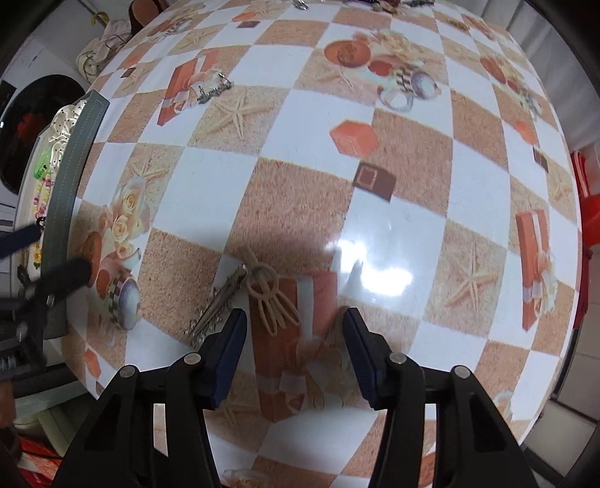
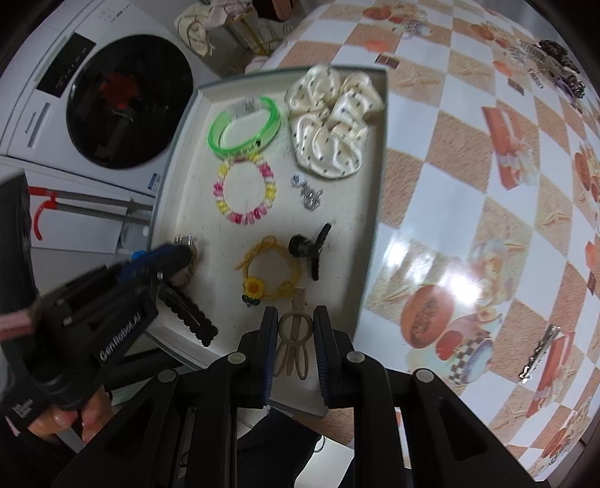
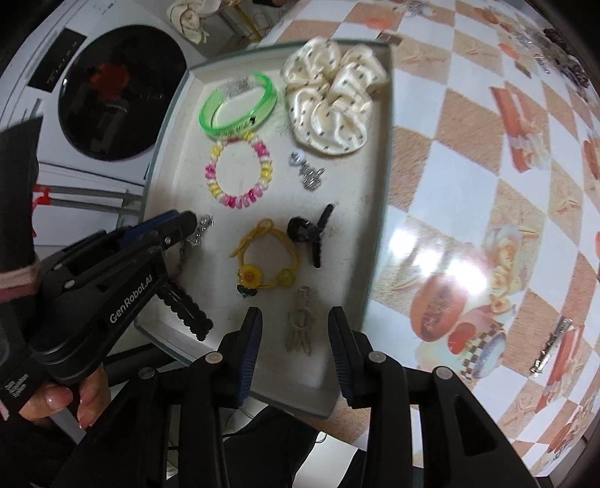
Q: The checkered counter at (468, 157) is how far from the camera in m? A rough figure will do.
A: 0.13 m
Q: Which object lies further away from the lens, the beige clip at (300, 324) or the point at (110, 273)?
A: The beige clip at (300, 324)
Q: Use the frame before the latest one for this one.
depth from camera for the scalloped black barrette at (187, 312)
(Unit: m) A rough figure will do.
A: 0.22 m
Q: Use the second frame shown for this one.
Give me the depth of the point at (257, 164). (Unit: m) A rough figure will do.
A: 0.20 m
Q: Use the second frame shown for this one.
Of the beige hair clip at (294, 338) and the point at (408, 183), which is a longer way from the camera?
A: The point at (408, 183)
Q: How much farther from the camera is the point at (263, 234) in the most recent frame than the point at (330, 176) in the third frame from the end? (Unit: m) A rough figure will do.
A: 0.04 m
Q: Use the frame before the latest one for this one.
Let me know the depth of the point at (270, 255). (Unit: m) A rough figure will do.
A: 0.19 m
